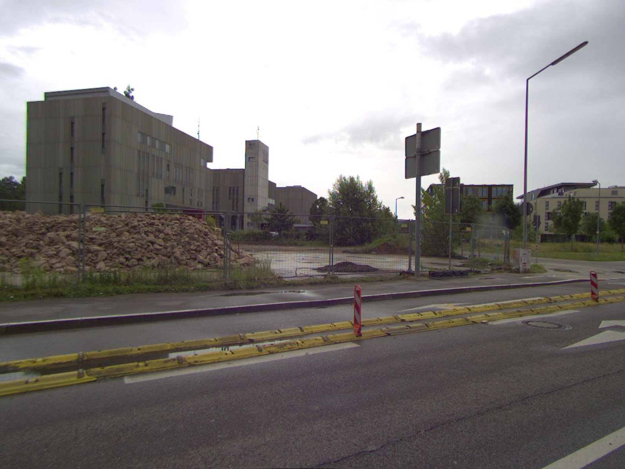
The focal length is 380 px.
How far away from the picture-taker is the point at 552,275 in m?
14.7

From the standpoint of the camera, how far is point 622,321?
7.08m

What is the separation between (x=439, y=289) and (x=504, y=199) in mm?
36159

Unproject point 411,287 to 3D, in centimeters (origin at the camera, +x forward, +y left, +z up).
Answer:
(1055, -269, -141)

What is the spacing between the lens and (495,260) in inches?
874

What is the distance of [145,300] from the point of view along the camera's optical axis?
792 cm

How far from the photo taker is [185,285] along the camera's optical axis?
9.52m

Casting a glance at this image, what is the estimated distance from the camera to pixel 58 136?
66945 millimetres

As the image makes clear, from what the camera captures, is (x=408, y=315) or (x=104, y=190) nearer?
(x=408, y=315)

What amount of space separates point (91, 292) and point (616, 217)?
67.2m

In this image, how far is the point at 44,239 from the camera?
14.6m

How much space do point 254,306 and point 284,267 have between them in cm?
692

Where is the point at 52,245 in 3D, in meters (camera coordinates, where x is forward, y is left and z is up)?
(13.92, 9.54, -0.38)

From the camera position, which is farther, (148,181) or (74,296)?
(148,181)

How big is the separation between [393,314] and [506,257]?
16.0m

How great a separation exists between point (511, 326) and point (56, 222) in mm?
16577

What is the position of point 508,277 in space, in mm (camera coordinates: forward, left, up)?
(13520, -6809, -1435)

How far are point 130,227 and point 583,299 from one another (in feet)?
51.4

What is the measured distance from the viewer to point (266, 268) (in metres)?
11.9

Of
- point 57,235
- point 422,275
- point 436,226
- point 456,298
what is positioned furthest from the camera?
point 436,226

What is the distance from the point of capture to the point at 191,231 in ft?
55.4

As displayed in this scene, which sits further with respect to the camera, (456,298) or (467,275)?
(467,275)

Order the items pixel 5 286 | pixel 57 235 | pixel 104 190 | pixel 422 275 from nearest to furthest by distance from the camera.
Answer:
pixel 5 286 < pixel 422 275 < pixel 57 235 < pixel 104 190
